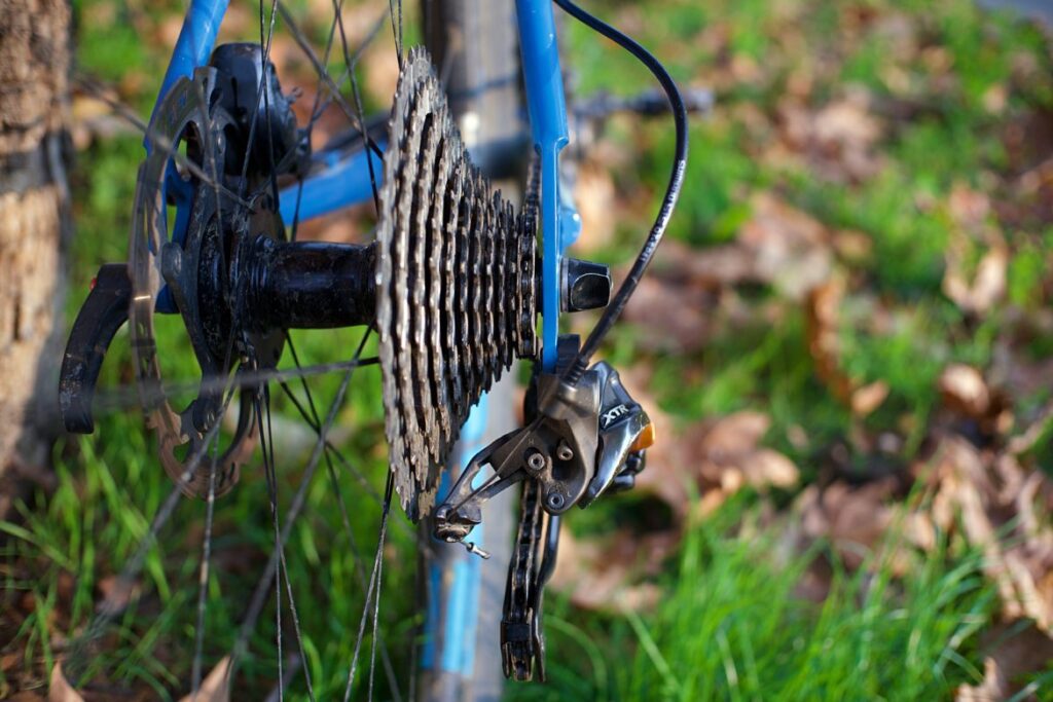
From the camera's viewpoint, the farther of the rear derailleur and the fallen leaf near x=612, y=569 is the fallen leaf.
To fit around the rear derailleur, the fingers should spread 6.0 centimetres.
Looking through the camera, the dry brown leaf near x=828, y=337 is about 100.2 centimetres away.
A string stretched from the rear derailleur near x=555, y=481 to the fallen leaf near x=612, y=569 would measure 27.8 centimetres.
